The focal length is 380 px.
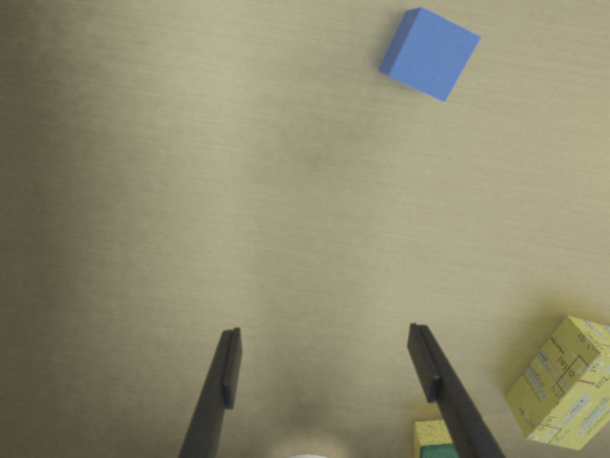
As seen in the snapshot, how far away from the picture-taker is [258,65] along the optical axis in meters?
0.223

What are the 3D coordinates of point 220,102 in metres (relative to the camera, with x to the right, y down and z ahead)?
(-0.051, -0.076, 0.233)

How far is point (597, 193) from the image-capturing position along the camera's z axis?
25.7cm

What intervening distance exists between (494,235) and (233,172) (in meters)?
0.187

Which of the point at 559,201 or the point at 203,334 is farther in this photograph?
the point at 203,334

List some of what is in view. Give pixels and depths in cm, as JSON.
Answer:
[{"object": "cube", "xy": [428, 52], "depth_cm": 18.9}, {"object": "box", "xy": [565, 386], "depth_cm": 28.8}]

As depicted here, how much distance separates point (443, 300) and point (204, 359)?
20.4 centimetres

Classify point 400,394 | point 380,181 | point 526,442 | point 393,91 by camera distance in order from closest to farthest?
point 393,91
point 380,181
point 400,394
point 526,442

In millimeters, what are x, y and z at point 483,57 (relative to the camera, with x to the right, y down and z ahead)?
(102, -98, 220)

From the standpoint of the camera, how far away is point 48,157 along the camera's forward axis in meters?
0.249

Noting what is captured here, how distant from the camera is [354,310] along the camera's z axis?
0.995 feet

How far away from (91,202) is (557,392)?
1.211ft

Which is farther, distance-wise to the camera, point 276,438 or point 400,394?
point 276,438

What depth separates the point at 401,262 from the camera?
0.283 m

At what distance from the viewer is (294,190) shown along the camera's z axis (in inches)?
10.15

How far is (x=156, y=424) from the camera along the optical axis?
367mm

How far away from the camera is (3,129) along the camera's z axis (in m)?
0.241

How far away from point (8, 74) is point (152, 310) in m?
0.182
